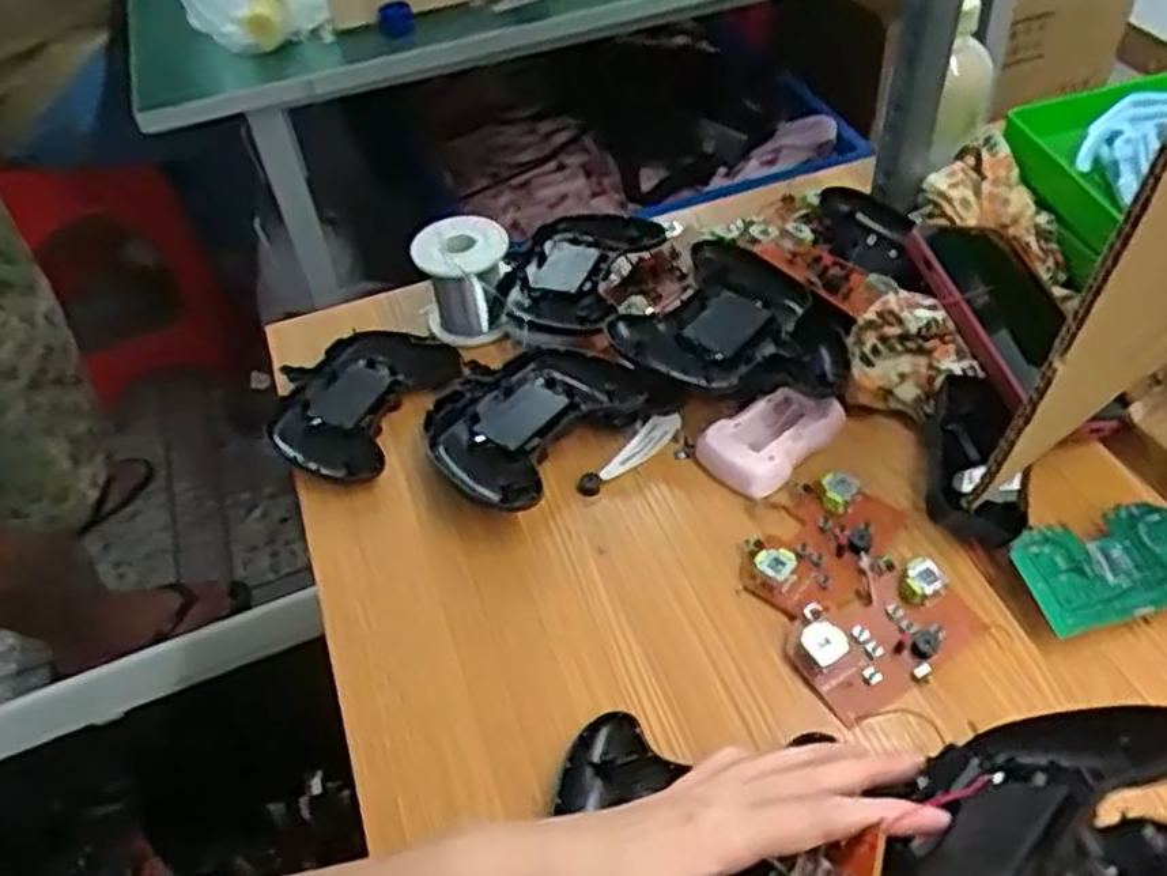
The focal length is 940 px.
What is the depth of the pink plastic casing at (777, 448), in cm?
54.7
